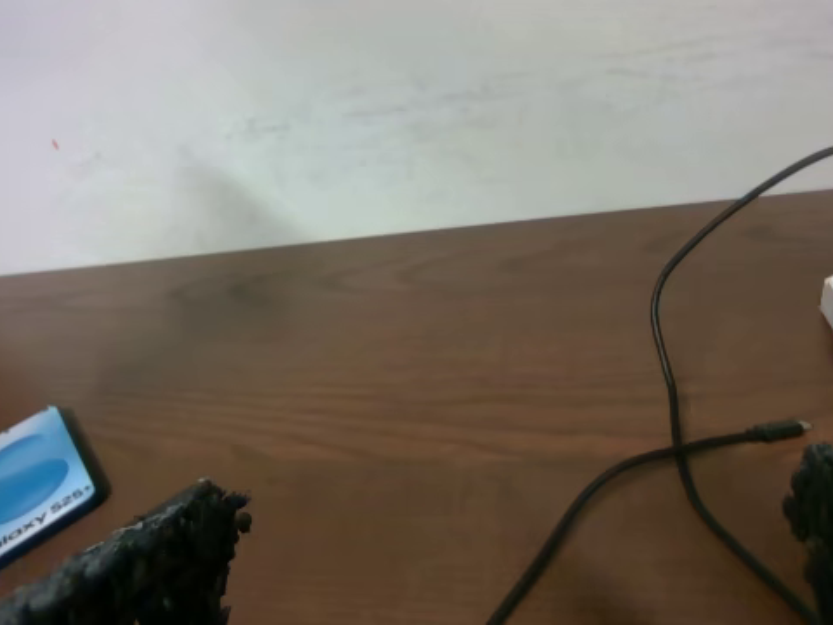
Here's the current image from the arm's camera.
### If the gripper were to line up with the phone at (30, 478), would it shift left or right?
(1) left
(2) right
(1) left

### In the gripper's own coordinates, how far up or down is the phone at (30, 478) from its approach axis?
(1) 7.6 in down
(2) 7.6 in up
(1) 7.6 in down

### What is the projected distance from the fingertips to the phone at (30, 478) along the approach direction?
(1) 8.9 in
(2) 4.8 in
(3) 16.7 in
(1) 8.9 in

